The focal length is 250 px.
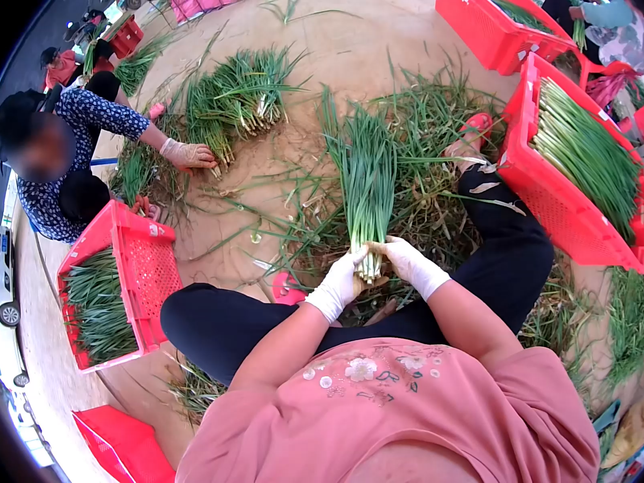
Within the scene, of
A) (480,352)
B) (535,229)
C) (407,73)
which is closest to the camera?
(480,352)

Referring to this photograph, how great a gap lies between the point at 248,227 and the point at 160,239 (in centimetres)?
32.5

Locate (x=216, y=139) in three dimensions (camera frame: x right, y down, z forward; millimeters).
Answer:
(-378, -356, 767)

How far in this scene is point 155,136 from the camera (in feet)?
2.031

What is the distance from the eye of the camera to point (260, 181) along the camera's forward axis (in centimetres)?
75.3

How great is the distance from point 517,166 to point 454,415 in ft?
1.680

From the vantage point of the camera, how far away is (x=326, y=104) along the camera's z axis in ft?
2.429

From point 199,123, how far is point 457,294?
3.209 ft

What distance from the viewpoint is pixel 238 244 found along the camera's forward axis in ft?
2.392

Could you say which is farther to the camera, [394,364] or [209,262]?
[209,262]

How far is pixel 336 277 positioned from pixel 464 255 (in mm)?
391

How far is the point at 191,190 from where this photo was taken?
0.797m

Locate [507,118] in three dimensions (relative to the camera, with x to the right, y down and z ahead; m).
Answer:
(0.623, -0.426, 0.590)

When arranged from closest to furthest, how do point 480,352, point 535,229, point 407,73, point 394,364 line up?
point 394,364 < point 480,352 < point 535,229 < point 407,73

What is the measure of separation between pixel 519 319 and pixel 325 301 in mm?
382

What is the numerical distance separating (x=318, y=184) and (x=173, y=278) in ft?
1.863

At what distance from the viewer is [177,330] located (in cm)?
39.4

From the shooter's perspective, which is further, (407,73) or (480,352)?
(407,73)

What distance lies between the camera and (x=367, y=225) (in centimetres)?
52.5

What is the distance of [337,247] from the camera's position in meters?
0.669

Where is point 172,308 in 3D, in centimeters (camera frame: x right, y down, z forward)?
(-29.0, 12.8, 40.0)

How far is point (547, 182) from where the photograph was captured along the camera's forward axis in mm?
362

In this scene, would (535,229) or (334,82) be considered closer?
(535,229)
